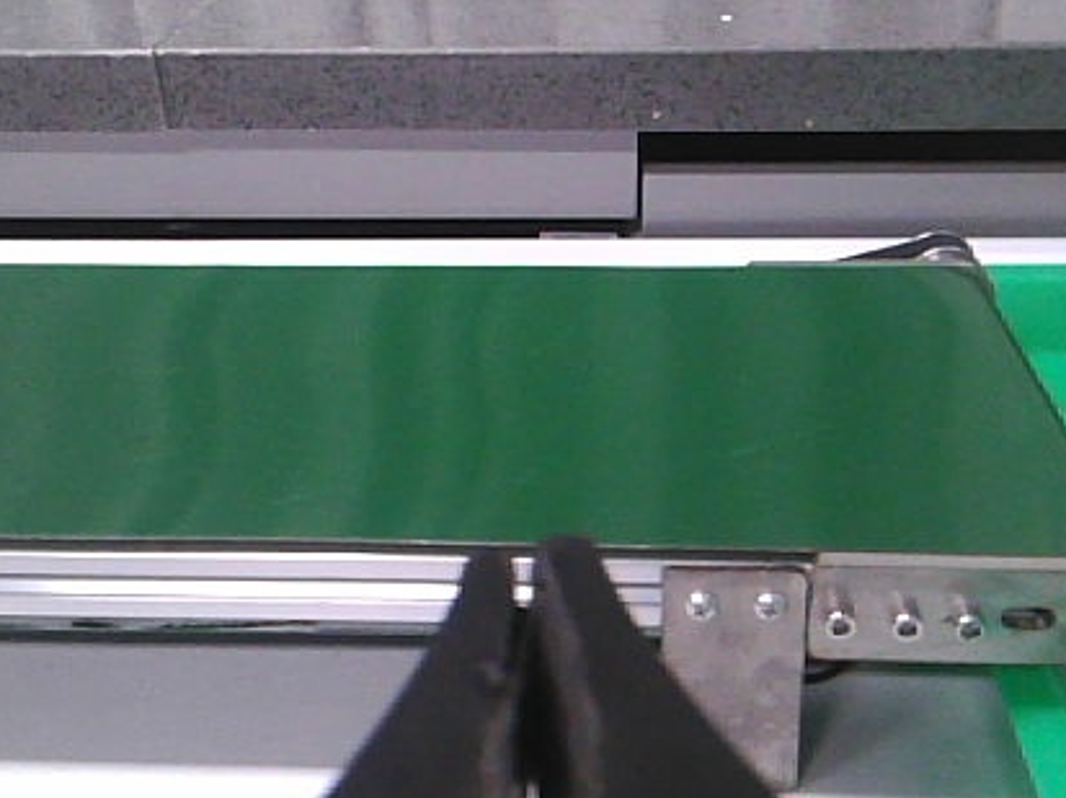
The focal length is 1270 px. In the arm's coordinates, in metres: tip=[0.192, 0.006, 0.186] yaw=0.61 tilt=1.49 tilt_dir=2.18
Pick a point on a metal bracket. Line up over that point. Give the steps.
Metal bracket: at (734, 662)
Going straight down, the gripper lands: below the picture
Offset right in the picture ≈ 0.046 m
Offset up in the picture ≈ 0.146 m
Picture right, in the arm's axes = (cos(yaw), sin(yaw)) = (cos(0.61), sin(0.61)) = (0.820, 0.573)
Picture up, in the arm's axes = (-sin(yaw), cos(yaw)) = (-0.573, 0.820)
Move = offset right × picture right + offset up × picture up = 0.046 × (0.820, 0.573) + 0.146 × (-0.573, 0.820) = (-0.046, 0.146) m
Goal = tip + move = (0.192, 0.006) + (-0.046, 0.146) = (0.146, 0.152) m
Distance to move = √((-0.046)² + 0.146²) = 0.153 m
Already lined up (within 0.02 m)? 0.153 ≥ 0.02, so no
